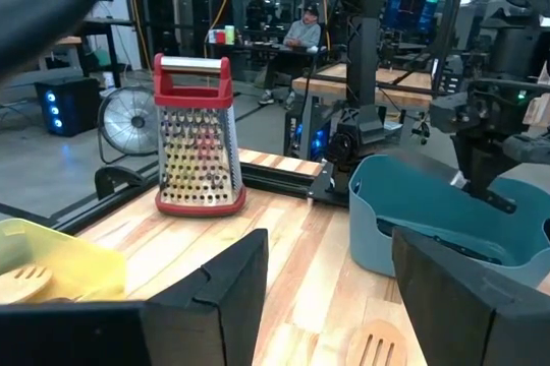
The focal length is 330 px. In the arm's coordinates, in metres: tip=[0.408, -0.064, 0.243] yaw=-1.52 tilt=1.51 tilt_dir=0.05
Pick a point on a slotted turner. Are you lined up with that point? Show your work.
Slotted turner: at (378, 345)
Spot straight below the gripper: below the picture
Gap right in the picture ≈ 0.095 m
Gap up in the picture ≈ 0.176 m
Picture right, in the arm's axes = (cos(yaw), sin(yaw)) = (cos(-1.52), sin(-1.52)) = (0.051, -0.999)
Picture up, in the arm's axes = (-sin(yaw), cos(yaw)) = (0.999, 0.051)
Move = gap right × picture right + gap up × picture up = 0.095 × (0.051, -0.999) + 0.176 × (0.999, 0.051) = (0.181, -0.086) m
Goal = tip + move = (0.408, -0.064) + (0.181, -0.086) = (0.589, -0.150) m
Distance to move = √(0.181² + (-0.086)²) = 0.200 m
Lined up (within 0.02 m)? 0.200 ≥ 0.02, so no
